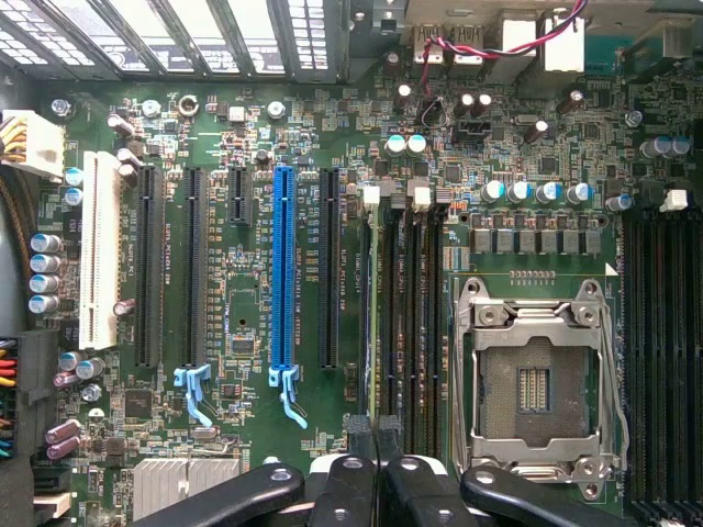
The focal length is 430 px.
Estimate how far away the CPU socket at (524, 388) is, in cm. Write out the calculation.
Physical span ≈ 7.9 cm
Edge pixels: (451, 387), (617, 390)
Span in the image = √((617 - 451)² + (390 - 387)²) = 166 px
Depth = focal length · physical span / span in the image = 430 · 7.9 / 166 = 20.5 cm
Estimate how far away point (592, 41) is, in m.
0.197
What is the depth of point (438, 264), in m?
0.203
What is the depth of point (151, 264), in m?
0.195
